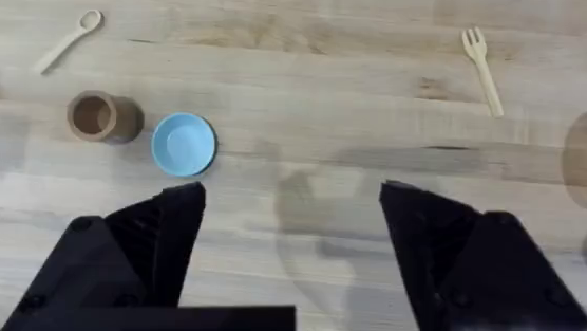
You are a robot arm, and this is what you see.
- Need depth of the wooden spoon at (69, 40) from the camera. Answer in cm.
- 48.8 centimetres
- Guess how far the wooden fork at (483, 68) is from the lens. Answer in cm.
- 47.4 centimetres
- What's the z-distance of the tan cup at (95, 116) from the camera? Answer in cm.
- 46.3 centimetres
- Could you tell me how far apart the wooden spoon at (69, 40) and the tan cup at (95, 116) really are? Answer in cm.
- 11.4 centimetres
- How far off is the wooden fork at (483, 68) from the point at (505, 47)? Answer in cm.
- 4.0 centimetres
